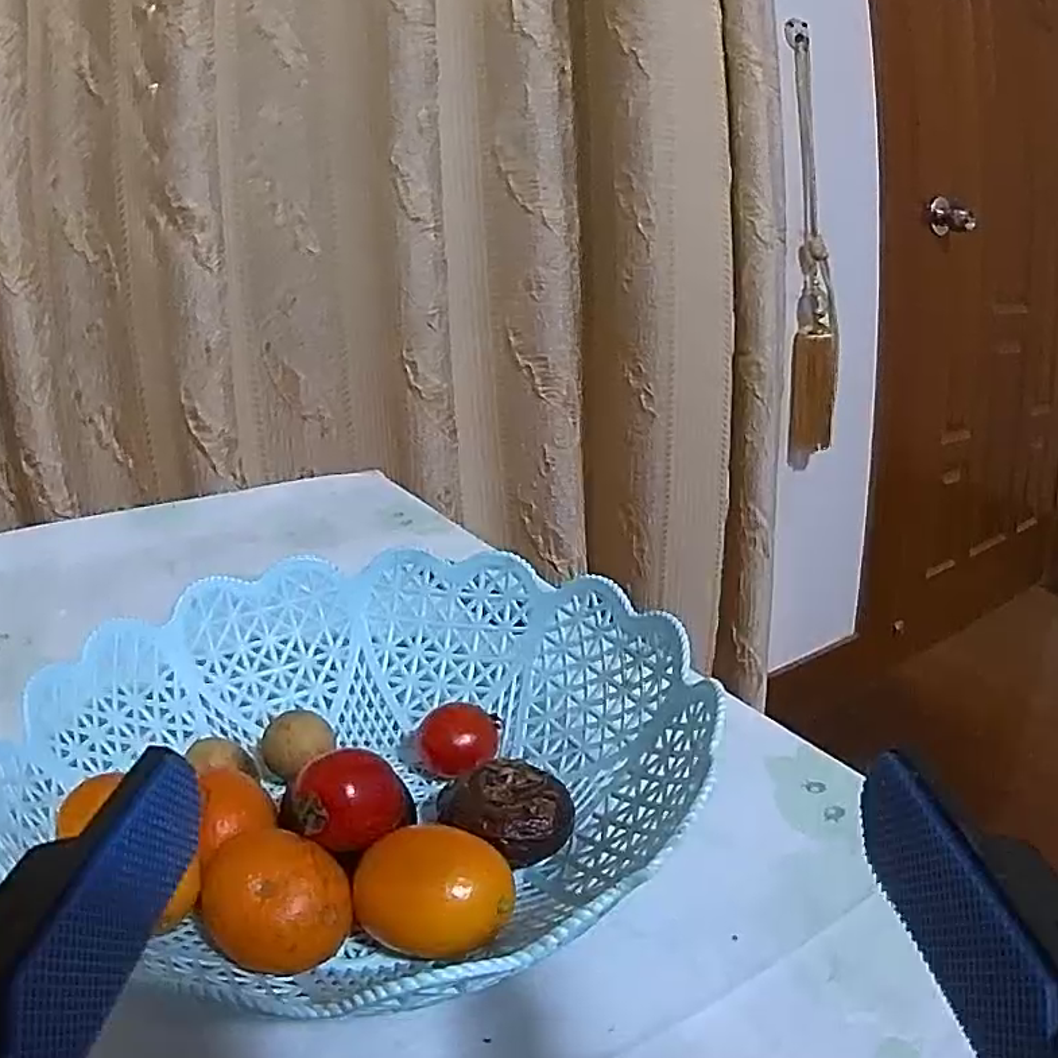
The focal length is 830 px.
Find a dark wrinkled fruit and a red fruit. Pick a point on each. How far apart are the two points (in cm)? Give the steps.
Dark wrinkled fruit: pixel (514, 805), depth ~ 22.4 cm
Red fruit: pixel (348, 798), depth ~ 20.1 cm
Gap across the image ~ 4.3 cm
Depth gap = 22.4 - 20.1 = 2.3 cm
Straight-line distance = sqrt(gap across the image**2 + depth gap**2) = sqrt(4.3**2 + 2.3**2) = 4.9 cm
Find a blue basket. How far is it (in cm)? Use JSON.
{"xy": [588, 683], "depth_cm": 27.8}
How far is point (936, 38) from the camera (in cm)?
121.7
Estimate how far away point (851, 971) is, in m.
0.183
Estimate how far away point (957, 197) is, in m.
1.345
